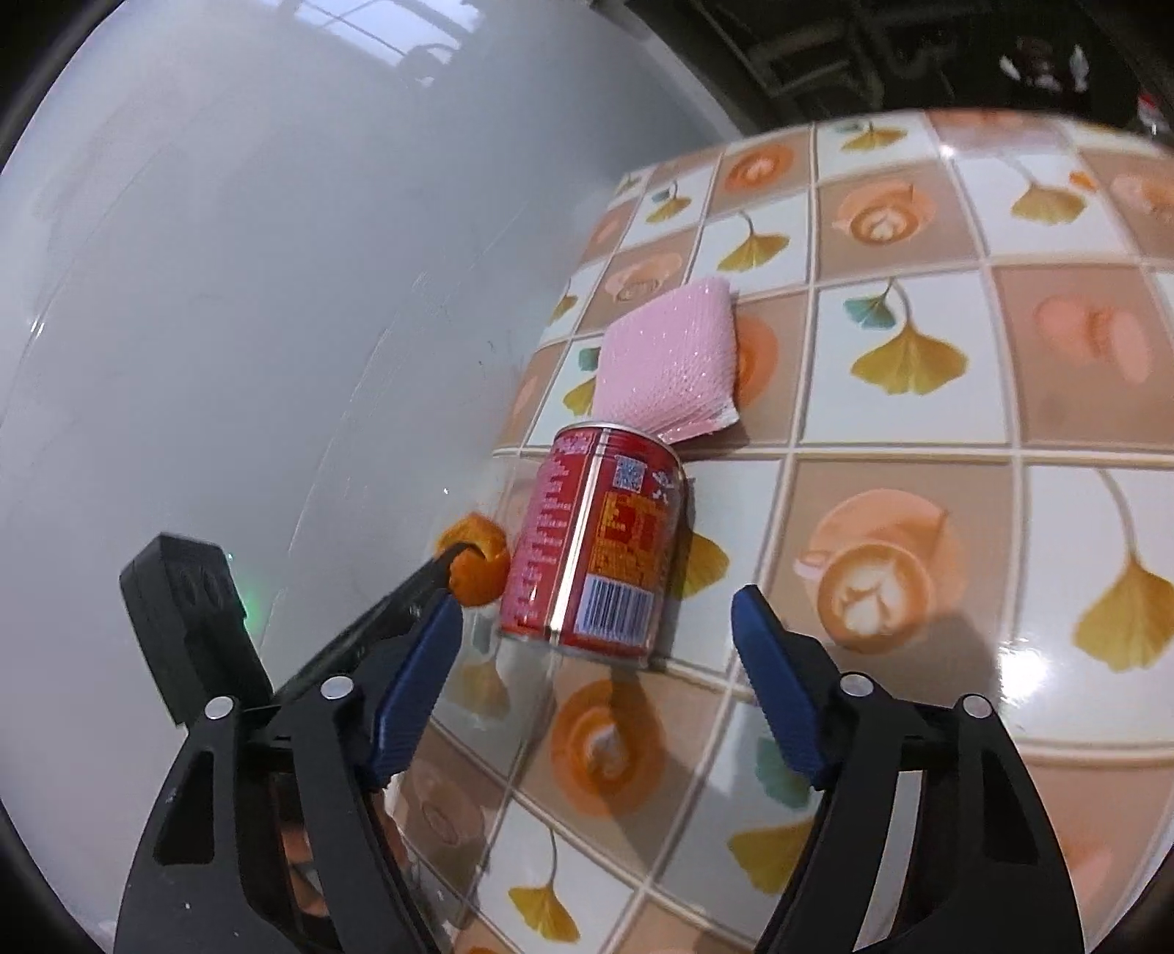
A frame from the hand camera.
Sweeping your eyes across the image from right to left, which do you reach first, the orange peel at <478, 574> or the pink sponge at <666, 376>?
1) the pink sponge 2) the orange peel
1
If sunlight bounced off a mirror at the orange peel at <478, 574> and landed on the pink sponge at <666, 376>, which way in the frame would the reflected light travel, left or right?
1) left 2) right
2
If you read the image row by row starting at the top edge, which of the pink sponge at <666, 376> or the red milk-drink can at <593, 558> comes up first?
1) the red milk-drink can 2) the pink sponge
2
Cutting away the image from the top down, is the pink sponge at <666, 376> gone before the red milk-drink can at <593, 558>?
1) no 2) yes
2
